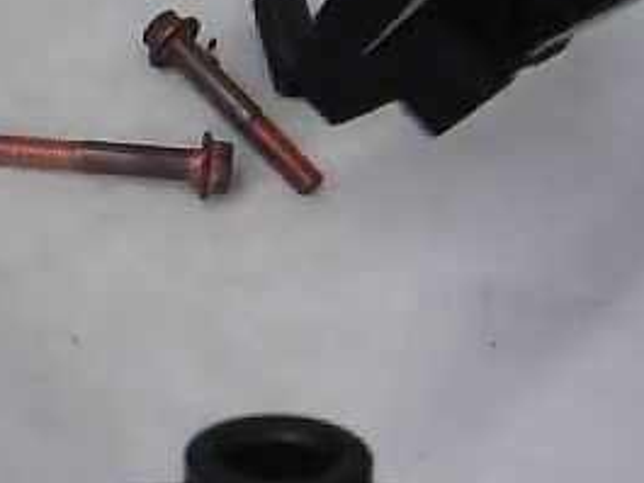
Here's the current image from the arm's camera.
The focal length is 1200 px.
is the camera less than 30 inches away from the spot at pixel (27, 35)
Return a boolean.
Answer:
true
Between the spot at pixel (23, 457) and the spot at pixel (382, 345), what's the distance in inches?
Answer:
Best guess: 4.2 inches.
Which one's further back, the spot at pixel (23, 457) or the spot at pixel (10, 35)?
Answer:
The spot at pixel (10, 35) sits farther back.
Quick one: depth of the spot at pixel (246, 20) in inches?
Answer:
Close to 15.8 inches.
